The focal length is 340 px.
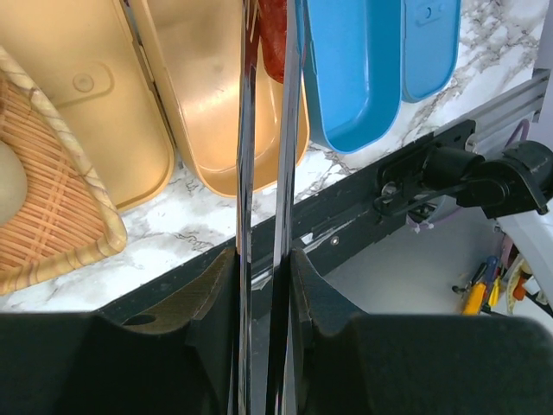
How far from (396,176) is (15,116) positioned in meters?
0.389

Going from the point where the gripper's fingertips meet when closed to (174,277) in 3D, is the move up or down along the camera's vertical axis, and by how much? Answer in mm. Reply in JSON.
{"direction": "down", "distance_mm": 43}

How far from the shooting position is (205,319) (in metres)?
0.072

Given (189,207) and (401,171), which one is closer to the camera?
(189,207)

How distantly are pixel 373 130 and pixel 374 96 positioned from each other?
0.126 ft

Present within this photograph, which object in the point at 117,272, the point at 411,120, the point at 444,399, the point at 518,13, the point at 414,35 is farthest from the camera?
the point at 518,13

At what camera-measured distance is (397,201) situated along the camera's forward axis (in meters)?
0.458

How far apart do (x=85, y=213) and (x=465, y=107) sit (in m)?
0.496

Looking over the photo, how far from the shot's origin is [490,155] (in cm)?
57.7

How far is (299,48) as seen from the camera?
0.127m

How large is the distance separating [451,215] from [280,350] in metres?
0.545

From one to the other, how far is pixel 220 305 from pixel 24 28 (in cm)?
20.8

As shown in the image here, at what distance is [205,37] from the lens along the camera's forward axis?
24.6cm

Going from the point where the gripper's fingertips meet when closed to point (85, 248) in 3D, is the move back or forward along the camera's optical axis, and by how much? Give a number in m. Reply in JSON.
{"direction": "forward", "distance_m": 0.057}

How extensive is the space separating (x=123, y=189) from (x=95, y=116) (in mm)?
56

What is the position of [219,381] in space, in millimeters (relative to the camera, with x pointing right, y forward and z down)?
(-15, 85, 43)

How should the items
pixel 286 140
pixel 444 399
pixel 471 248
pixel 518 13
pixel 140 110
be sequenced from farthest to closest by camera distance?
pixel 471 248 > pixel 518 13 > pixel 140 110 > pixel 286 140 > pixel 444 399

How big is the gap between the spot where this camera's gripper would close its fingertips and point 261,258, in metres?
0.226

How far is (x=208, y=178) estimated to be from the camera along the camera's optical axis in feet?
0.889

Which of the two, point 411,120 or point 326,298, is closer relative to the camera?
point 326,298

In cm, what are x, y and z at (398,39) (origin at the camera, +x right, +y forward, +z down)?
(10.9, 30.7, -15.7)

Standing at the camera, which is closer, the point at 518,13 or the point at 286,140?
the point at 286,140

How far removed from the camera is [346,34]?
0.311 m

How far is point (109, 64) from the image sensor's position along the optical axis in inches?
8.54

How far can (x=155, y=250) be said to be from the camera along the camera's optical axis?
0.973 ft

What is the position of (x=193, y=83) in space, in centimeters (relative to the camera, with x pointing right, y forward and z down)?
(-6.4, 25.5, -9.7)

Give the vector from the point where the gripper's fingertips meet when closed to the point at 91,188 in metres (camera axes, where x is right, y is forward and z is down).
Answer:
(-0.103, 0.047, -0.033)
